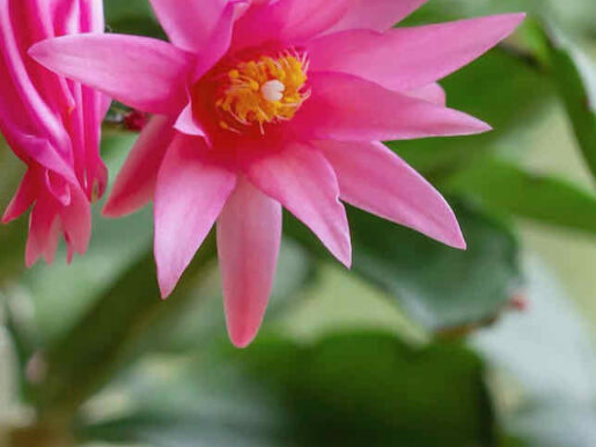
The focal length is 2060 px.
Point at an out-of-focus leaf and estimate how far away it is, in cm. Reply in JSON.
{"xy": [321, 416], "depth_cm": 19.8}
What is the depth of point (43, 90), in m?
0.135
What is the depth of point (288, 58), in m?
0.139
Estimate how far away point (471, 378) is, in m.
0.192
